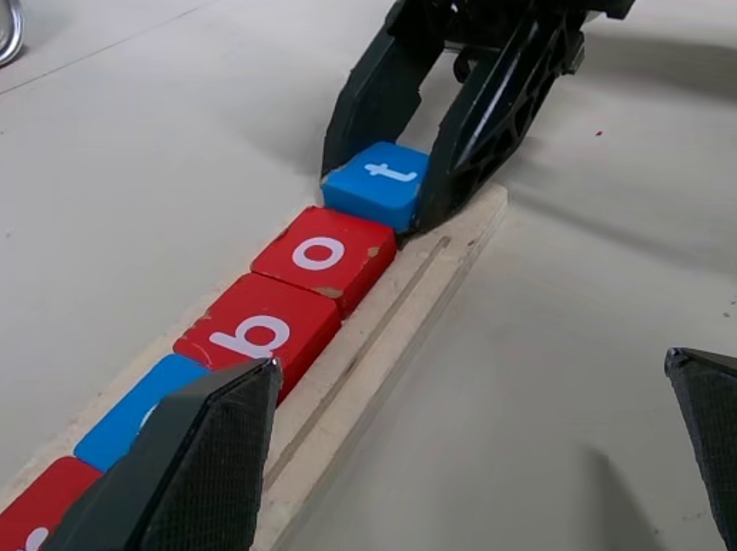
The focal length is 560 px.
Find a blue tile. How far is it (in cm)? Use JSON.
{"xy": [104, 444], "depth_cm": 11.4}
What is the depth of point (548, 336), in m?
0.146
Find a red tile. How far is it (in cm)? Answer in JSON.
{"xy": [332, 255], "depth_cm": 15.5}
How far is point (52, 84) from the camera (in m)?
0.269
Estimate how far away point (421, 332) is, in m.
0.147
